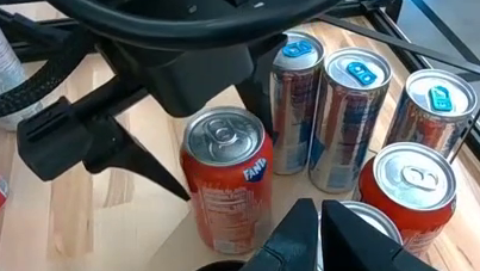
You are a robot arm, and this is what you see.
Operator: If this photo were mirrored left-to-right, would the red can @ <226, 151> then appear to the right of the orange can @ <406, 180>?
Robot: yes
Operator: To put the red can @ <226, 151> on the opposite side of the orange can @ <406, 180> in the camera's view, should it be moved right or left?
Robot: right
